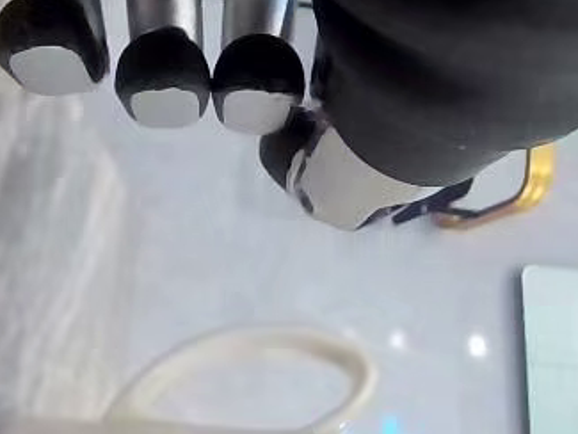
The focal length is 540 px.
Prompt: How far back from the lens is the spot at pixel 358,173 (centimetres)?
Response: It's roughly 10.3 cm from the lens.

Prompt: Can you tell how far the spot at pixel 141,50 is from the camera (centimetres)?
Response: Depth: 10.8 cm.

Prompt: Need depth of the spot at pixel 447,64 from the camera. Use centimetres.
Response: It's about 6.6 cm away.

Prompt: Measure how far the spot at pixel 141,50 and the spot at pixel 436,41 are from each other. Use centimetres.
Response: ~6.8 cm

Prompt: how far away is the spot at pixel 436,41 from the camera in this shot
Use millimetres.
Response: Approximately 62 mm.

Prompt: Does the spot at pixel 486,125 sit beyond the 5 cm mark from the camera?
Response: yes

